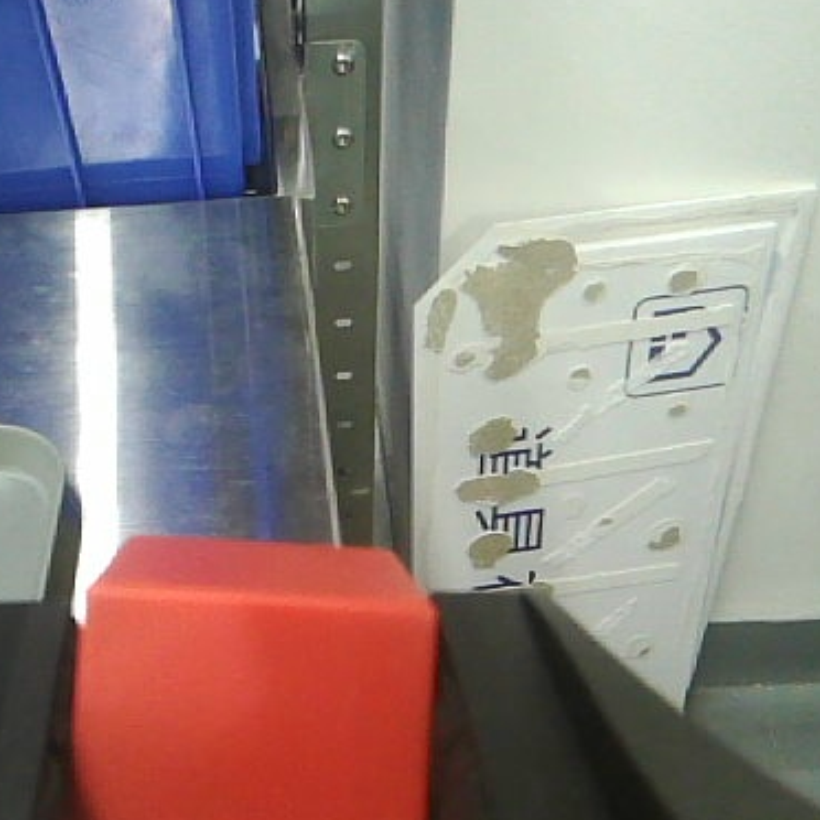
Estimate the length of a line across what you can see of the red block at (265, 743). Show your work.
Actual size ≈ 3.2 cm
Edge pixels: (74, 734), (428, 752)
Size in the image = √((428 - 74)² + (752 - 734)²) = 354 px
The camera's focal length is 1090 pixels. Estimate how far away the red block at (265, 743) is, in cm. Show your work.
Depth = focal length · actual size / size in the image = 1090 · 3.2 / 354 = 9.9 cm
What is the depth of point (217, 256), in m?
0.560
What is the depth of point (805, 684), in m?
1.215
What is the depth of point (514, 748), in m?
0.097
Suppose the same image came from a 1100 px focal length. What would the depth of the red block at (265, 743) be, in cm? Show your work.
Depth = focal length · actual size / size in the image = 1100 · 3.2 / 354 = 9.9 cm
